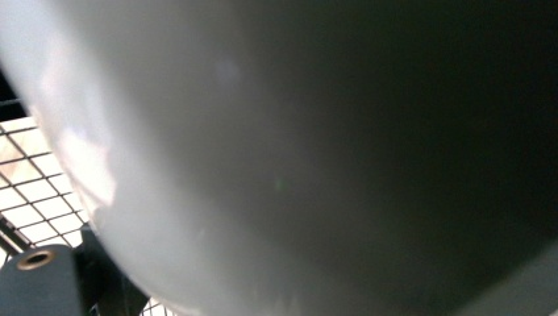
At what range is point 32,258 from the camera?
0.06m

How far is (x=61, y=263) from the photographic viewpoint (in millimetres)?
62

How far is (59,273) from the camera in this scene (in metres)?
0.06

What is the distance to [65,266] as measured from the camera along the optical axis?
0.06 meters
